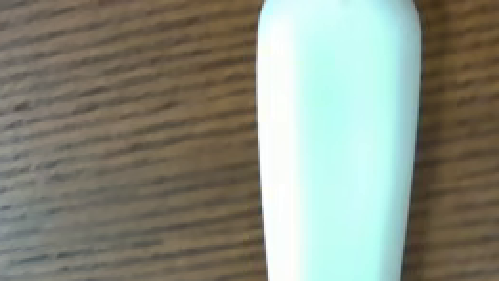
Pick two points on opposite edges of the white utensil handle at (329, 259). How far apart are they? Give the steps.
Actual span ≈ 1.9 cm
Opposite edges: (268, 259), (400, 259)
Apparent span = 400 - 268 = 132 px
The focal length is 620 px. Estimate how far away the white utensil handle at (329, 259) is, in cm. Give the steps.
Depth = focal length × actual span / apparent span = 620 × 1.9 / 132 = 8.9 cm
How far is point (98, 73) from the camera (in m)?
0.092
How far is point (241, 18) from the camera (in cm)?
9.0
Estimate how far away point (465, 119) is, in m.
0.091
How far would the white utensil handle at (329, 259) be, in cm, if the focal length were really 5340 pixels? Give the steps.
Depth = focal length × actual span / apparent span = 5340 × 1.9 / 132 = 76.9 cm
